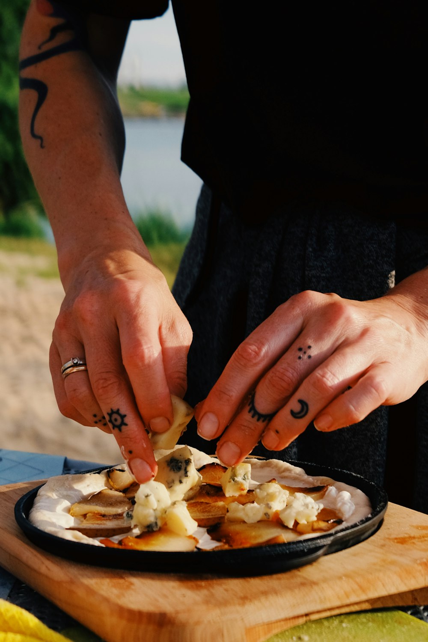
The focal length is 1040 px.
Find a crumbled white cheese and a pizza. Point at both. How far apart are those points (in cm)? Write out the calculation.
Crumbled white cheese: at (150, 506), depth ≈ 66.0 cm
Pizza: at (196, 504), depth ≈ 71.5 cm
Offset in the image plane ≈ 2.9 cm
Depth offset = 71.5 − 66.0 = 5.5 cm
Total distance = √(offset in the image plane² + depth offset²) = √(2.9² + 5.5²) = 6.2 cm
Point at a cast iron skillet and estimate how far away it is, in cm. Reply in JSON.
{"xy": [220, 558], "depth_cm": 60.6}
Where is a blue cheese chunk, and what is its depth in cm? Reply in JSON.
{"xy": [178, 473], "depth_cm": 71.8}
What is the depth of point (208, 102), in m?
0.840
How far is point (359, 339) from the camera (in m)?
0.653
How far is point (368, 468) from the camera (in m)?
0.829
